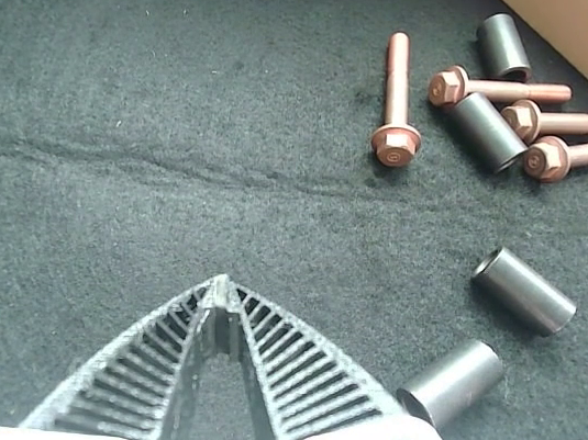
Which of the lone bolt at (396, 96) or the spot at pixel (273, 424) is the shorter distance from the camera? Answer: That's the spot at pixel (273, 424).
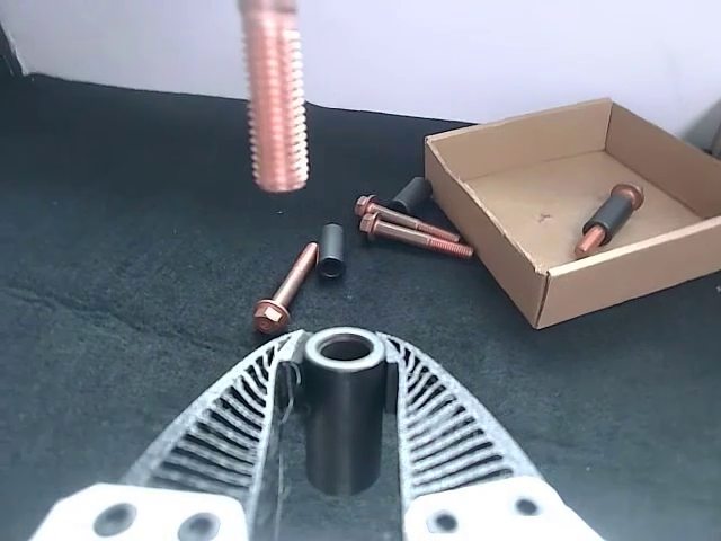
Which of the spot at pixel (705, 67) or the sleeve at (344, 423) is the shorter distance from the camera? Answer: That's the sleeve at (344, 423).
